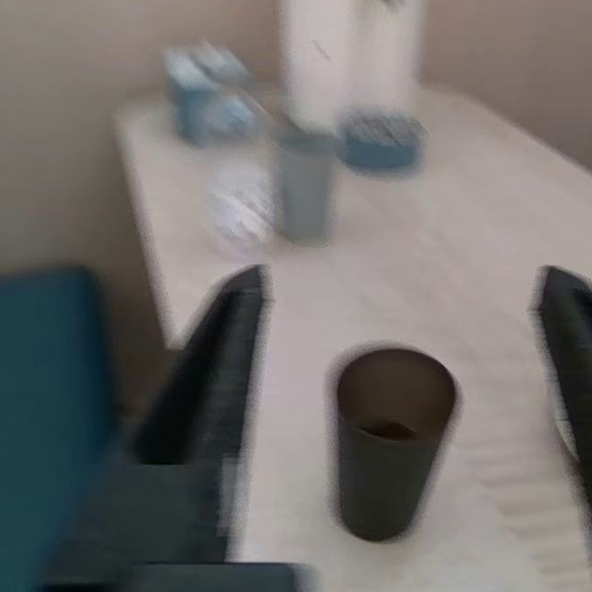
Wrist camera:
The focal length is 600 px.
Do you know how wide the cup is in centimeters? 6.0
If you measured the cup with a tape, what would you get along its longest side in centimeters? 12.5
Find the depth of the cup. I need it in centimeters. 32.0
